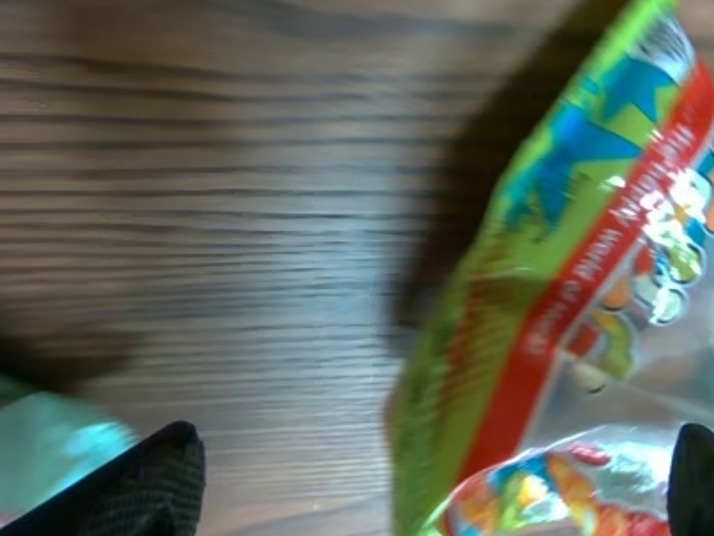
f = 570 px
Prompt: Checking: how far is the point at (526, 485) from my camera right now?
Response: 12 cm or so.

Prompt: Checking: how far is the point at (272, 383) from my camera right now?
Response: 16 cm or so.

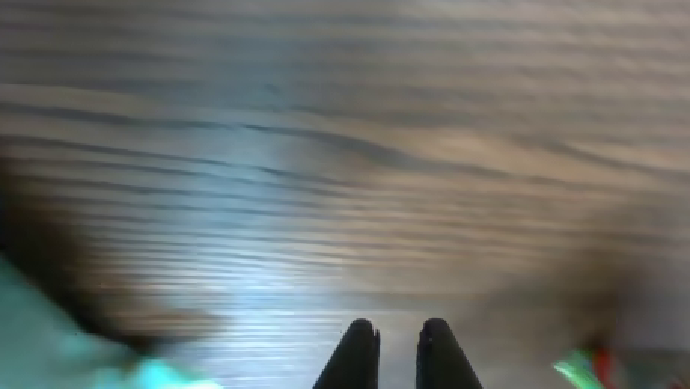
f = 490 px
Prompt: Checking: how far is the point at (59, 211) from my camera right now?
Response: 15 cm or so.

Prompt: Checking: how far is the point at (207, 365) from my camera right now?
Response: 20 cm or so.

